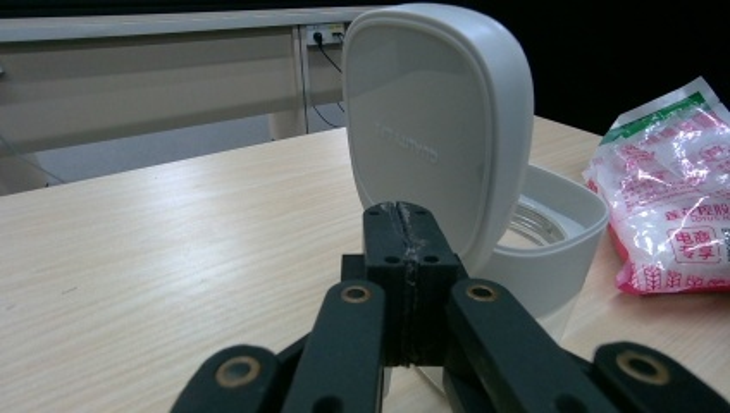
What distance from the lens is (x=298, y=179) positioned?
40.9 centimetres

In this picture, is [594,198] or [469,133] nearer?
[469,133]

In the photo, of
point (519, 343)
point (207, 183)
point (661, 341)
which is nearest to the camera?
point (519, 343)

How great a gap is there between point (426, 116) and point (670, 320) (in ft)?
0.81

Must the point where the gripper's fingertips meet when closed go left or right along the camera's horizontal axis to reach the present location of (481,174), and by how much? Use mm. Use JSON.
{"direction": "right", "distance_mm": 18}

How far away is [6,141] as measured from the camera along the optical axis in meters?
1.27

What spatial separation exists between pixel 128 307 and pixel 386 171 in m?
0.21

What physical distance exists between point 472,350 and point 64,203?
43.8 centimetres

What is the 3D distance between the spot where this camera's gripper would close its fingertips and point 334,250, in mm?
192

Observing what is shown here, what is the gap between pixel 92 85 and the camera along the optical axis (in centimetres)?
131.6

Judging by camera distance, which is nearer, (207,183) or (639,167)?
(639,167)

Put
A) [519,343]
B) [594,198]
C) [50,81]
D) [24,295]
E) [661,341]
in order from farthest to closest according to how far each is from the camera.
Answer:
1. [50,81]
2. [24,295]
3. [661,341]
4. [594,198]
5. [519,343]

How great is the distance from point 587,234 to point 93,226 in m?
0.38

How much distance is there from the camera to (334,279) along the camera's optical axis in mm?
272

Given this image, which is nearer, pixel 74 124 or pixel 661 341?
pixel 661 341

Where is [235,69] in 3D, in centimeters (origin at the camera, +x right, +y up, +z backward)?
(-53.4, 56.3, -152.7)

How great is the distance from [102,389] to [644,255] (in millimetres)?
339

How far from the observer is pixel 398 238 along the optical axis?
9.3 cm

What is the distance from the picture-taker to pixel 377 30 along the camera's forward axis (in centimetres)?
10.5

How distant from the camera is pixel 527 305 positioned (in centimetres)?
14.5

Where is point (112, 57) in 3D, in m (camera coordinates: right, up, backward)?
(-0.895, 0.529, -1.313)

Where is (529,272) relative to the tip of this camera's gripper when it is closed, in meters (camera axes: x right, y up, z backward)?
(0.051, -0.017, -0.023)

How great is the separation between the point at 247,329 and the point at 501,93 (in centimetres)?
21.1

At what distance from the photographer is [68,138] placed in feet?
4.43

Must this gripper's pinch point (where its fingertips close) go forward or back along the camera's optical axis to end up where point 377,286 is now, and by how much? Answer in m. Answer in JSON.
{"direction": "back", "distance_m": 0.039}

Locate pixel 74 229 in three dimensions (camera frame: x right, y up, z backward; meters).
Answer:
(-0.256, -0.020, -0.327)

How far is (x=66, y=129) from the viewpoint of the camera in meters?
1.33
